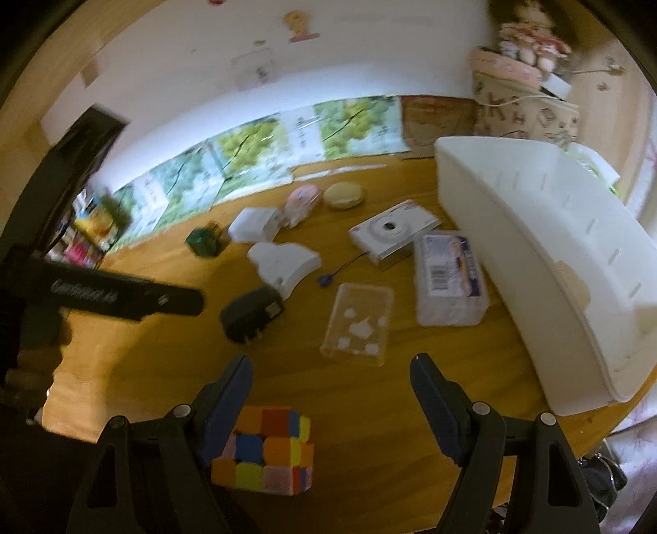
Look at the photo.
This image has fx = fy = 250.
(1) Find the distance between the point at (173, 109) and the camera.
1: 59 cm
2: 31 cm
3: 16 cm
4: 8 cm
Solution: 2
(2) Find the distance between the white bin at (534, 246) and the camera.
1: 14 cm
2: 22 cm
3: 34 cm
Solution: 1
(3) Find the distance between the colour puzzle cube at (267, 449) and the camera.
1: 19 cm
2: 12 cm
Solution: 2
(4) Find the distance between the point at (309, 177) and the camera.
1: 74 cm
2: 39 cm
3: 20 cm
Solution: 2
(5) Find the distance between the labelled plastic box at (449, 279) and the camera.
1: 12 cm
2: 19 cm
Solution: 2
(6) Find the distance between the point at (210, 102) and the camera.
1: 69 cm
2: 150 cm
3: 15 cm
4: 32 cm
Solution: 4
(7) Is the point at (348, 263) set back farther from the camera than the point at (291, 109)?
1: No
2: Yes
Solution: 1
